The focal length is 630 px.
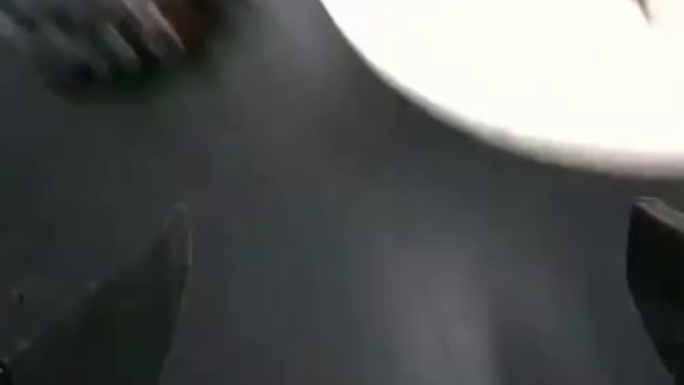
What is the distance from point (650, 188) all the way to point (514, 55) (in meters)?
0.082

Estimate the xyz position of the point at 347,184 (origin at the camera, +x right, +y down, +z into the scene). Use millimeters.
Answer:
(3, -4, 287)

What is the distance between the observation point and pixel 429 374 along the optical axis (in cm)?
24.5

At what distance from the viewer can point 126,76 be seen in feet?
1.182

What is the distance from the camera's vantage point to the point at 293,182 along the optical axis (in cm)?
30.0

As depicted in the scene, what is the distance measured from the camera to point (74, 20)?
1.133 ft

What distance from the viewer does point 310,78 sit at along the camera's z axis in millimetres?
316

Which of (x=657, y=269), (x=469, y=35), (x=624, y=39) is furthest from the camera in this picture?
(x=469, y=35)

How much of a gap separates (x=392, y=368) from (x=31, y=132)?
0.887 feet

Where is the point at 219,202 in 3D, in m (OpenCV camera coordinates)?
(-0.060, 0.004, 0.313)

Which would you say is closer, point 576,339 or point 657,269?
point 657,269

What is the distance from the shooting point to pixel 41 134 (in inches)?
15.08

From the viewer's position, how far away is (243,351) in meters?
0.281

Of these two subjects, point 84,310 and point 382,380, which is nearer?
point 84,310

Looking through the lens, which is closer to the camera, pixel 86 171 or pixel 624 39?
pixel 624 39

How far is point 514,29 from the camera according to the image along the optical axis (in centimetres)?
27.7

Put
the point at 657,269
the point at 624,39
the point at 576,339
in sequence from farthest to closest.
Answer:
1. the point at 624,39
2. the point at 576,339
3. the point at 657,269

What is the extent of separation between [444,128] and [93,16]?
204 millimetres

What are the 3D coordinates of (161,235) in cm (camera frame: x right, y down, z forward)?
(-2.7, 0.6, 9.5)

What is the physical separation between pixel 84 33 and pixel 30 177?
3.67 inches

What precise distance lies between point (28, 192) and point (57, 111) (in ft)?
0.173

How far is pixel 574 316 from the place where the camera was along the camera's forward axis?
231 mm

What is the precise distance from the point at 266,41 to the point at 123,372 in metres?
0.273
